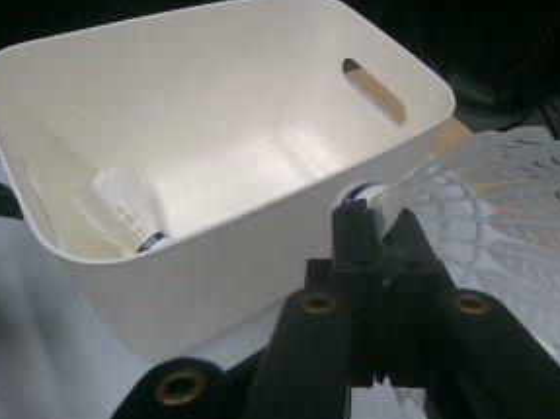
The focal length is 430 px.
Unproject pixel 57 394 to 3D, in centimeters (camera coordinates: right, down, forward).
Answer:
(-14.3, 12.1, 29.0)

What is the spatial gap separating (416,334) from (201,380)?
40 mm

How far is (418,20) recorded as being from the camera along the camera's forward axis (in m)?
1.407

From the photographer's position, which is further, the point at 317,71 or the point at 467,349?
the point at 317,71

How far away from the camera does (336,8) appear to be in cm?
34.5

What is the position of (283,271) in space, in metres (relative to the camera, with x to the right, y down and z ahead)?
(0.003, 0.042, 0.287)

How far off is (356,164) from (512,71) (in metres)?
1.370

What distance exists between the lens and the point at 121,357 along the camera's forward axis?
306 mm

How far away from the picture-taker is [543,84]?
4.879ft

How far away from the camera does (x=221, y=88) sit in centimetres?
37.8

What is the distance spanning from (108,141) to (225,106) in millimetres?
103

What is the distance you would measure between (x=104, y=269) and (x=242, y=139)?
0.261 meters

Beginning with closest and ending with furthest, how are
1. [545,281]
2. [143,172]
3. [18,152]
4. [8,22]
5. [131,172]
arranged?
1. [545,281]
2. [18,152]
3. [131,172]
4. [143,172]
5. [8,22]

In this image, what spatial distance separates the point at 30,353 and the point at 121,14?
3.663 feet

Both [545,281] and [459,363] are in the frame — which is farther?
[545,281]

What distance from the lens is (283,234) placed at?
0.244 metres

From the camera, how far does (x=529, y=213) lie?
150 millimetres

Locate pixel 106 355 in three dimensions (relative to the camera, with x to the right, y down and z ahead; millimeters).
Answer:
(-119, 101, 306)

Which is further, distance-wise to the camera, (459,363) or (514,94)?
(514,94)

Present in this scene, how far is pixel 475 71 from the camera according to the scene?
1410 millimetres

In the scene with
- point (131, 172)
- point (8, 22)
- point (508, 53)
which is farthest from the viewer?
point (508, 53)

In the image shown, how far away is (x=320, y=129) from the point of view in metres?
0.423

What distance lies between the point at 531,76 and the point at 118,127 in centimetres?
144.6
